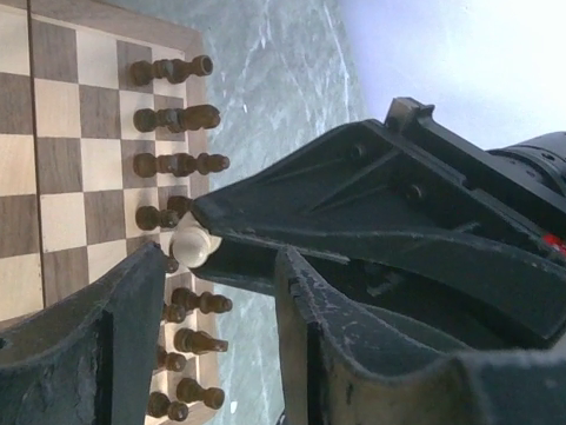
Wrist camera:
[request] Determine whether point (248, 340) or point (305, 38) is closer to the camera.
A: point (248, 340)
B: point (305, 38)
[reply] A
[request] If you measured straight from point (152, 303) to point (62, 313) with a ruler, what would you get?
A: 4.9 cm
B: 7.2 cm
C: 2.3 cm
D: 3.4 cm
[reply] D
[request] Distance from camera: which is greater, point (152, 303) or point (194, 147)?
A: point (152, 303)
B: point (194, 147)
[reply] B
[request] How far would I have to move to get from point (82, 90) to point (305, 38) in a straight line?
A: 60.3 cm
B: 107.9 cm
C: 33.7 cm
[reply] C
[request] Which has more distance from the camera: point (82, 90) or point (519, 124)?
A: point (82, 90)
B: point (519, 124)
[reply] B
